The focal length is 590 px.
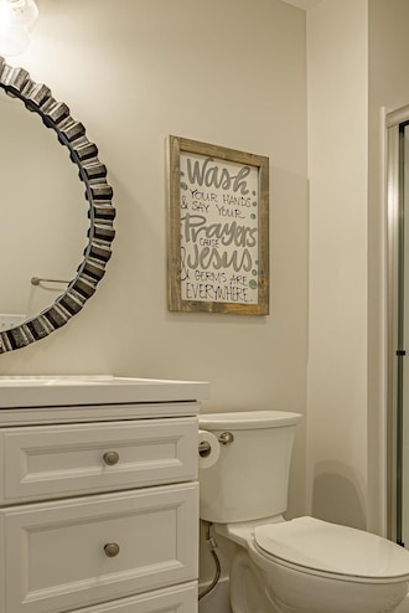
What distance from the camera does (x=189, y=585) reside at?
1.35 m

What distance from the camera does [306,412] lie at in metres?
2.35

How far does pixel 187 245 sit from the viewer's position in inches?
82.5

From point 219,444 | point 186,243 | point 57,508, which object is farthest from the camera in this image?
point 186,243

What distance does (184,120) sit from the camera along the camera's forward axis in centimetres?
214

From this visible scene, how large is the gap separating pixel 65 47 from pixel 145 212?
54 centimetres

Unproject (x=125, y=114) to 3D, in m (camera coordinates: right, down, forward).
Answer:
(-0.25, -0.61, 2.01)

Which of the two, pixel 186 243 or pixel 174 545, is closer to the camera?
pixel 174 545

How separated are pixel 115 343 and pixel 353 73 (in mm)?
1346

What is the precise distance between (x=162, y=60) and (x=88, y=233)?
688 mm

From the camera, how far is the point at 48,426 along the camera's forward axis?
121 cm

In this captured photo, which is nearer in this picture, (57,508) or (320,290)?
(57,508)

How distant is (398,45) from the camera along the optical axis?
2.37 m

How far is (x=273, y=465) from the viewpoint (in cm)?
186

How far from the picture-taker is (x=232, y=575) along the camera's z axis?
1.86 m

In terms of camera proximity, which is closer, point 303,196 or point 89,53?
point 89,53

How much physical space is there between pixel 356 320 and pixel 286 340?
0.93 feet

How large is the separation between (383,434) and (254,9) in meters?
1.67

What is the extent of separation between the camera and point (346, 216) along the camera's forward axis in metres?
2.28

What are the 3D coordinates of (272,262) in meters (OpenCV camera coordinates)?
(0.26, -0.16, 2.31)

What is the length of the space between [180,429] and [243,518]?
583 millimetres

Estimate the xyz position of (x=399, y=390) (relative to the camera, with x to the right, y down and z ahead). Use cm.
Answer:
(74, 32, 220)

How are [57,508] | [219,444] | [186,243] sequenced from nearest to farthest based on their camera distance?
[57,508]
[219,444]
[186,243]
